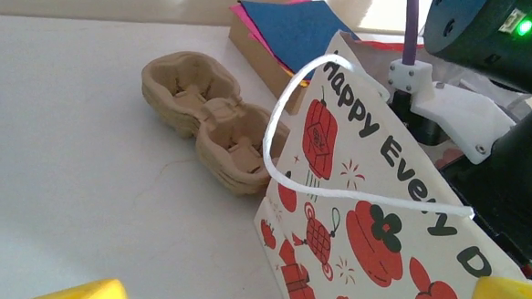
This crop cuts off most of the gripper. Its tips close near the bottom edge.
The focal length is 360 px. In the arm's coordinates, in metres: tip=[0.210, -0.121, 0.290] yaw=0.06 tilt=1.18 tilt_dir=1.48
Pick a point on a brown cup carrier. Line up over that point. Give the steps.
Brown cup carrier: pixel (212, 123)
Going straight down, the gripper lands: below the picture
Offset right in the picture ≈ -0.028 m
Offset up in the picture ≈ 0.273 m
Picture right, in the arm's axes = (cos(yaw), sin(yaw)) = (cos(0.06), sin(0.06)) = (0.998, 0.060)
Picture up, in the arm's axes = (-sin(yaw), cos(yaw)) = (-0.060, 0.998)
Move = offset right × picture right + offset up × picture up = -0.028 × (0.998, 0.060) + 0.273 × (-0.060, 0.998) = (-0.044, 0.271) m
Target = tip + move = (0.210, -0.121) + (-0.044, 0.271) = (0.166, 0.150) m
Distance to move = √((-0.044)² + 0.271²) = 0.275 m
Lined up to begin with (within 0.02 m)? 0.275 ≥ 0.02, so no
